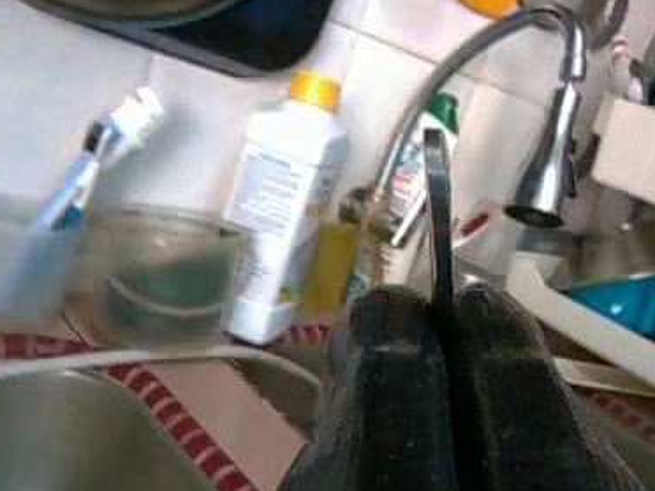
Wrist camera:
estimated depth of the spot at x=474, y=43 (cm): 66.1
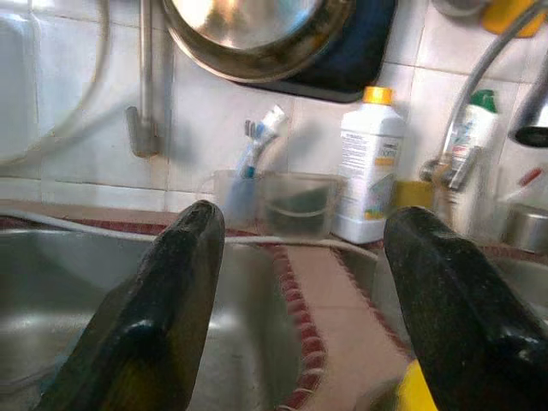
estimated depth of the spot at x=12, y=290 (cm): 46.4
